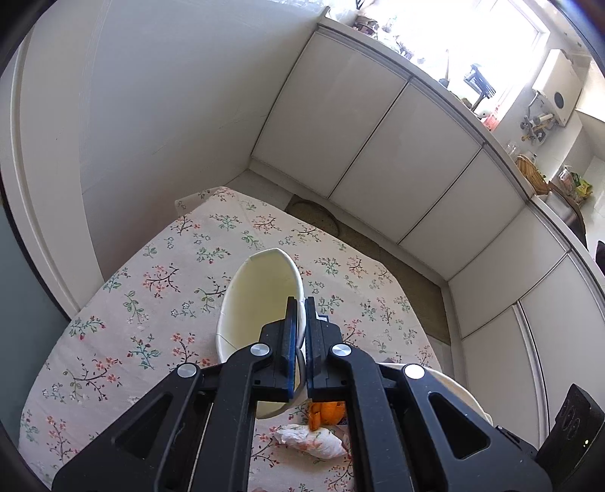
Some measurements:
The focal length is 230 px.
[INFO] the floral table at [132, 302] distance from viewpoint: 22.4 cm
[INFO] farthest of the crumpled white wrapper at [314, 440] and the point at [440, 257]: The point at [440, 257]
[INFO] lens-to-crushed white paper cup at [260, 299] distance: 15.2 cm
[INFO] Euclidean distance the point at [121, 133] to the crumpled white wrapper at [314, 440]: 50.3 cm
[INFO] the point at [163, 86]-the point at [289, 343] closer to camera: The point at [289, 343]
